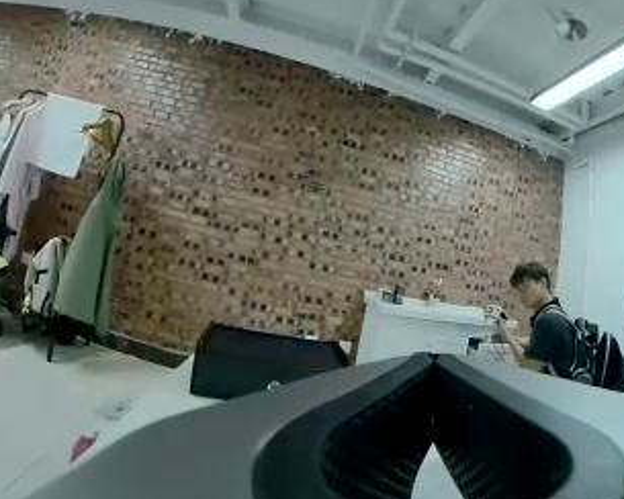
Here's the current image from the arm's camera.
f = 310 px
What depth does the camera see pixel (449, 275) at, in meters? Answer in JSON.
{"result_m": 2.2}
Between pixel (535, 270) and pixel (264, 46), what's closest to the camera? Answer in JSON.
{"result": "pixel (535, 270)"}
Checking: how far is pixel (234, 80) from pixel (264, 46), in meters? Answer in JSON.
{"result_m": 0.4}
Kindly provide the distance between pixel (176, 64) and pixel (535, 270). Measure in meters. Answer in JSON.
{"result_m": 2.9}
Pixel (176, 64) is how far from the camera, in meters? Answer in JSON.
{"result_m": 2.3}
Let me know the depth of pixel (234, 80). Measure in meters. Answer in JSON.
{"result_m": 2.3}
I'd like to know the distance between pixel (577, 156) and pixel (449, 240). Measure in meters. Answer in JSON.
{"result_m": 1.6}
